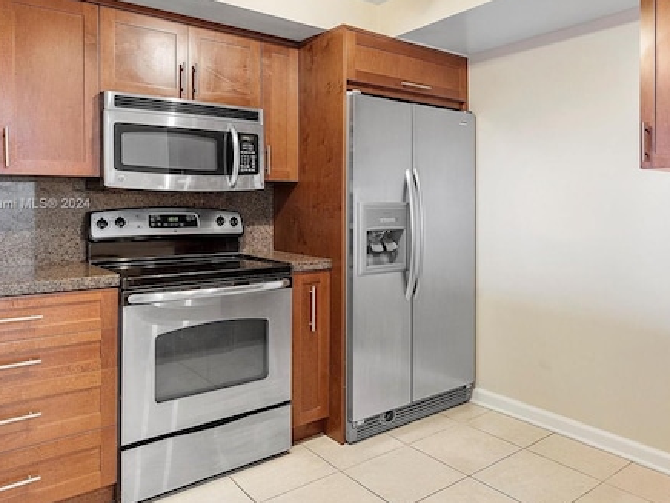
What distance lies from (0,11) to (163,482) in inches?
81.5

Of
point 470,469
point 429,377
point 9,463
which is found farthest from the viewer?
point 429,377

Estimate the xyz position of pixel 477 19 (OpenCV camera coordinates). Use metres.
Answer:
(0.72, -1.18, 2.63)

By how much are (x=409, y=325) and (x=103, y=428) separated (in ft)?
5.09

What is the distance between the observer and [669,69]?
2.05 meters

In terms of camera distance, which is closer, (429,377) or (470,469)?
(470,469)

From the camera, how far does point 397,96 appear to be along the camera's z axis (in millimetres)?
3040

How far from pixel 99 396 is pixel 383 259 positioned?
4.79 ft

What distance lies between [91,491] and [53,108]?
5.26 feet

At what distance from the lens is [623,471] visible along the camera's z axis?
254 centimetres

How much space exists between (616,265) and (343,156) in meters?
1.50

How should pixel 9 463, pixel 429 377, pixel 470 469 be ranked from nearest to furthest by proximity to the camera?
pixel 9 463 → pixel 470 469 → pixel 429 377

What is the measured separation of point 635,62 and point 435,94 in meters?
1.11

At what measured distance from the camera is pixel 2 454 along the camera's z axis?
2170mm

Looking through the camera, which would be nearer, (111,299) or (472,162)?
(111,299)

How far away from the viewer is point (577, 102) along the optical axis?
9.02ft

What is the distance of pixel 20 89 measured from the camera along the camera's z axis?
7.80 ft

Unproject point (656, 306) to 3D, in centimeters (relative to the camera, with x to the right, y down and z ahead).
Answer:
(154, 27, 250)

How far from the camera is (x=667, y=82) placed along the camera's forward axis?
2063mm

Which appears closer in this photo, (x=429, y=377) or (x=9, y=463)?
(x=9, y=463)

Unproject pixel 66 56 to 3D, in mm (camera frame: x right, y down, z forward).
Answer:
(-1169, -863, 2447)

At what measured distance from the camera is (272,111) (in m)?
3.05

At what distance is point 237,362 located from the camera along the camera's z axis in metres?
2.68
